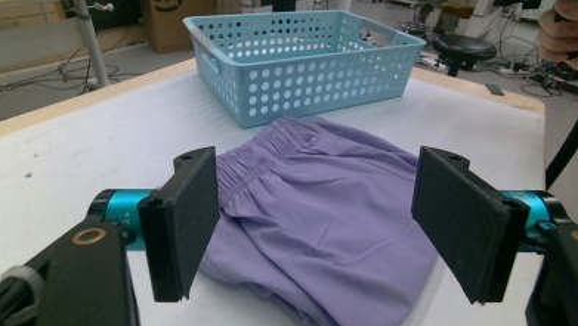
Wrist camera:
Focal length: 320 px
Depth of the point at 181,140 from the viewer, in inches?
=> Estimated at 14.3in.
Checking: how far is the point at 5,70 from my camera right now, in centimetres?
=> It's about 201.9cm away.
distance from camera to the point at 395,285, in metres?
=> Roughly 0.211m.
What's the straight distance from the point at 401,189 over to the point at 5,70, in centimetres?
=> Just about 263.7cm.
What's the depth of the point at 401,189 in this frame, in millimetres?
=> Somewhere near 301mm.
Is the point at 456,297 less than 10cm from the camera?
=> no
